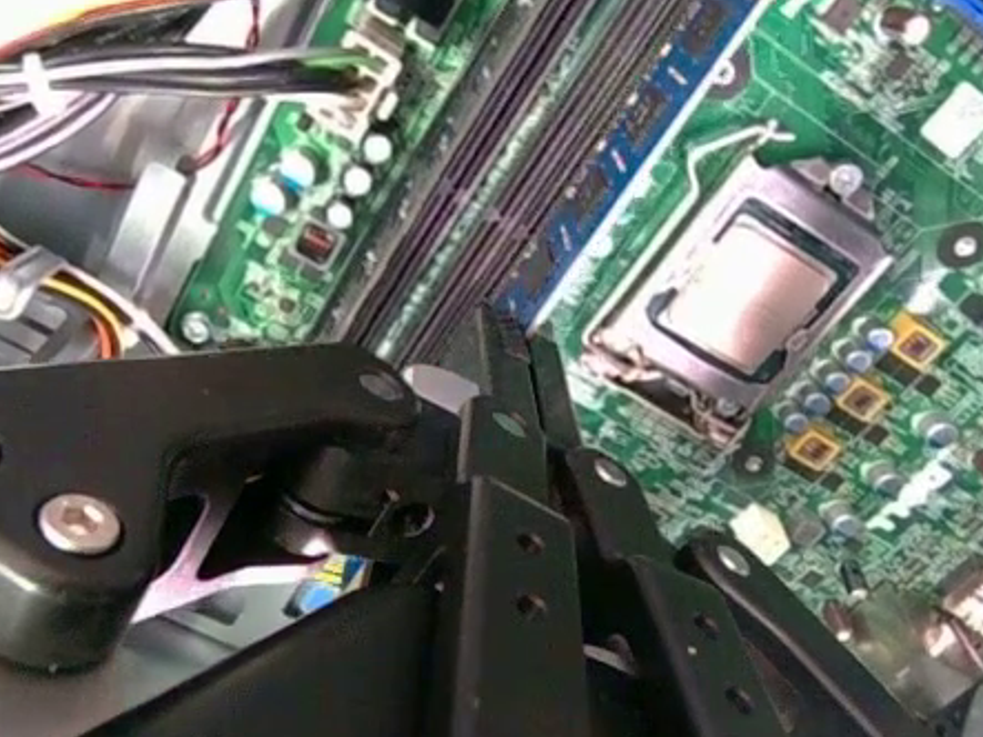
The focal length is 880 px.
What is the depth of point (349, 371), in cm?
11.8
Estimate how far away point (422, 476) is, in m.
0.117
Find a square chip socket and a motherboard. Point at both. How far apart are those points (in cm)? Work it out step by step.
Square chip socket: pixel (728, 303), depth ≈ 21.3 cm
Motherboard: pixel (802, 165), depth ≈ 19.7 cm
Gap in the image plane ≈ 3.1 cm
Depth gap = 21.3 - 19.7 = 1.6 cm
Total distance = √(gap in the image plane² + depth gap²) = √(3.1² + 1.6²) = 3.5 cm
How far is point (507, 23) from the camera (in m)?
0.182
